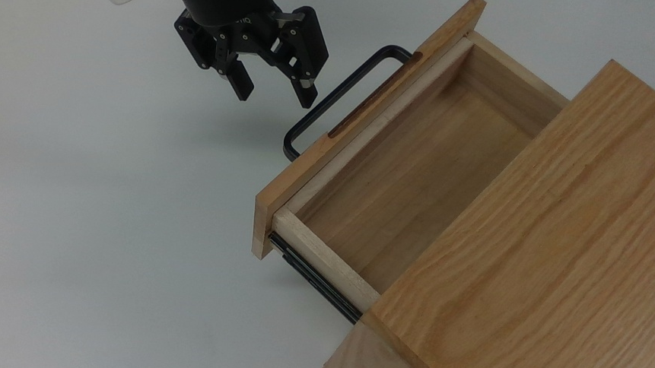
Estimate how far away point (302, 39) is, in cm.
56.5
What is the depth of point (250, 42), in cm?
58.9
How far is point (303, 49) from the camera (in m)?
0.57
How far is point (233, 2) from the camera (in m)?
0.55
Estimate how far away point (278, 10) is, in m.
0.58
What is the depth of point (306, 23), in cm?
56.6
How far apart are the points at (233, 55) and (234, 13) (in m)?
0.11
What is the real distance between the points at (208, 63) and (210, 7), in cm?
11.4
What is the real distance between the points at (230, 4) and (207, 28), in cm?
7.3
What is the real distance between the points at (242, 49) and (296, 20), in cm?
7.5
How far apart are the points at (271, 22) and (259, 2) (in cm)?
2.1
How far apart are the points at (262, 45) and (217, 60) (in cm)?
7.2
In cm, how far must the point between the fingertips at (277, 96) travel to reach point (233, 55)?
5.9
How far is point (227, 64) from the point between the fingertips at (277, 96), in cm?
6.1
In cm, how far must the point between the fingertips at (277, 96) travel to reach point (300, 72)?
6.6
